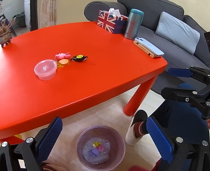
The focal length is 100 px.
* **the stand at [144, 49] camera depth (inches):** 16.2
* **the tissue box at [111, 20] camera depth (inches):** 17.9
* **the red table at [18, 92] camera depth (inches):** 7.3
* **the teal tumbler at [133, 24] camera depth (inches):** 16.6
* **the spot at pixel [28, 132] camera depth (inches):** 19.7
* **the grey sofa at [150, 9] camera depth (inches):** 32.1
